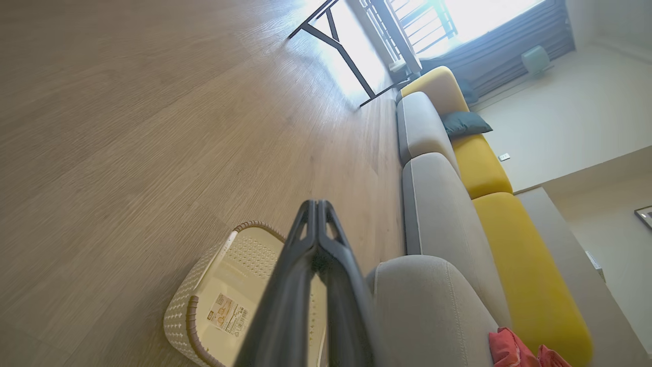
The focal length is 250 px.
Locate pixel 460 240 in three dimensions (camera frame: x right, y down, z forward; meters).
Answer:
(0.639, 0.302, 1.145)

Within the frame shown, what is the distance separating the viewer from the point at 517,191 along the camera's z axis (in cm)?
203.6

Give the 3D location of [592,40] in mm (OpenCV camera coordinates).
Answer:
(2971, -1497, 2549)

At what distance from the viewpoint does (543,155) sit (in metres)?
2.11

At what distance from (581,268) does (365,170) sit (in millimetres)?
1405

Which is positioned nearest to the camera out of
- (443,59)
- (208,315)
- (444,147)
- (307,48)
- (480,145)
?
(208,315)

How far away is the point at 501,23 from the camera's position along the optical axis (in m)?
2.71

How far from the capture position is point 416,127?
6.887 feet

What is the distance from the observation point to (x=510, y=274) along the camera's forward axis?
136.6cm

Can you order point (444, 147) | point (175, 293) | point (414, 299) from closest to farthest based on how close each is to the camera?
point (175, 293)
point (414, 299)
point (444, 147)

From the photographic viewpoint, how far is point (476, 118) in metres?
2.48

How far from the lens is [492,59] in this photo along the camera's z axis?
9.574 ft

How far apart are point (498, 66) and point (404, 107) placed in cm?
150.4

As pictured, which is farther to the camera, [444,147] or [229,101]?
[444,147]

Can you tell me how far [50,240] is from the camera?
35.0cm

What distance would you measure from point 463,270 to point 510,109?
8.333ft

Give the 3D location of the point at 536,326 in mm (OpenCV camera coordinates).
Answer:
(1010, 717, 1120)

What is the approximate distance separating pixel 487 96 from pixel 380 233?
2.96 meters

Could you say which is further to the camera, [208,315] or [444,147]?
[444,147]

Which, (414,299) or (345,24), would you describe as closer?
(414,299)

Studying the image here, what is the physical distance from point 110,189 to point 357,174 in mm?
1016

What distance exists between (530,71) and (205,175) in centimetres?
362.6

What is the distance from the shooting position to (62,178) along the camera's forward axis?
15.45 inches
